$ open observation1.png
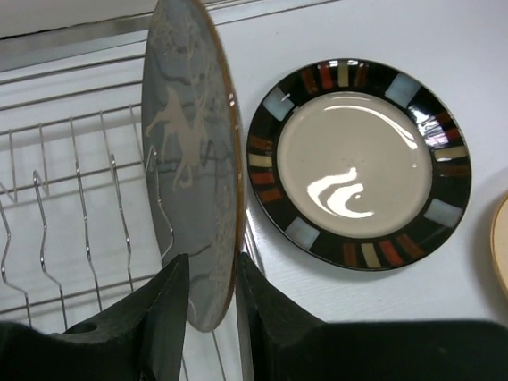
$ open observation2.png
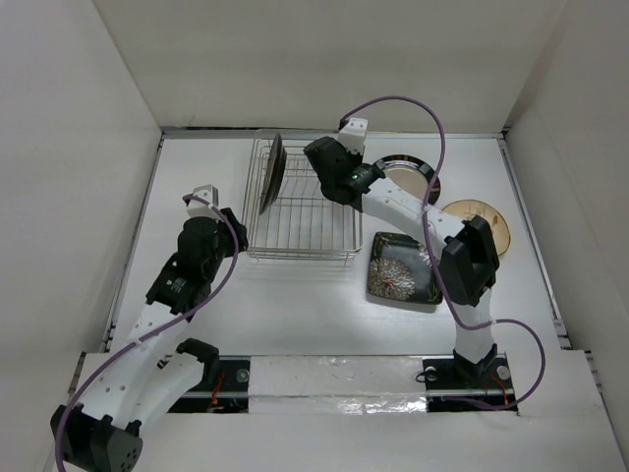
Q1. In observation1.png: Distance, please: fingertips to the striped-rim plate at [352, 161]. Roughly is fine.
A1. Approximately 0.26 m

